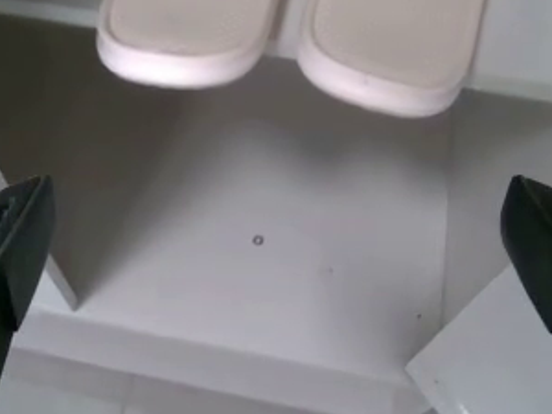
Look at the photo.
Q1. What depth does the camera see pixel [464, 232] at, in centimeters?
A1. 41.3

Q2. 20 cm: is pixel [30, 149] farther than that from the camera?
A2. yes

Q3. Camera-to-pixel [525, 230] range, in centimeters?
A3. 11.9

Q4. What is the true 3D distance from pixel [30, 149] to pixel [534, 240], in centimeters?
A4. 45.3

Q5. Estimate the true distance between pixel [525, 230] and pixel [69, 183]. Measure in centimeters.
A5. 40.9

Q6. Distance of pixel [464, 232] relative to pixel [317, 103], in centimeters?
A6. 15.9

